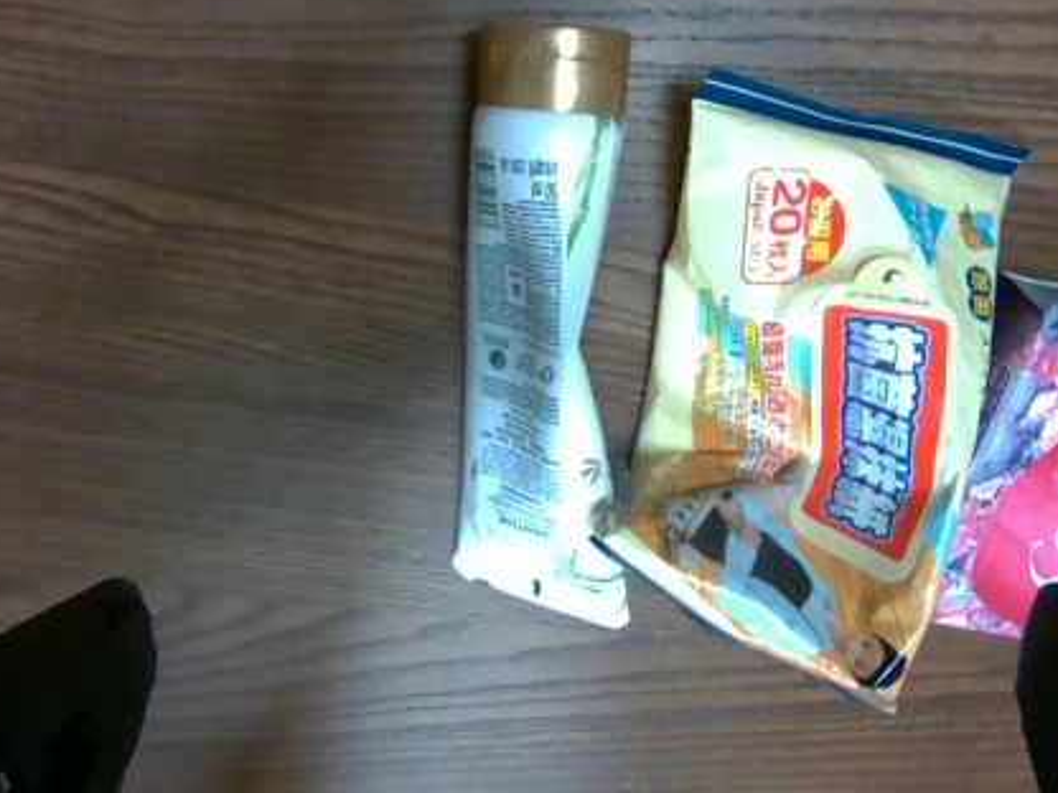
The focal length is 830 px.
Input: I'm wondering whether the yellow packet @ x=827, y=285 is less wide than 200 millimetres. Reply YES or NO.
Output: YES
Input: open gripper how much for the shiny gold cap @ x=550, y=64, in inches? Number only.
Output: 1.0
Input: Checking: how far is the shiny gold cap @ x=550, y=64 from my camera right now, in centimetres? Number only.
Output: 24.4
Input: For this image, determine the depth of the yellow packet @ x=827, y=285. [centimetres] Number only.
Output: 27.7
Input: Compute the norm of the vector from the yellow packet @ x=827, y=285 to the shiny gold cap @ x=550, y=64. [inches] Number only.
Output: 4.6
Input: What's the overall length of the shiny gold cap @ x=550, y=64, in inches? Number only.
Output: 1.8
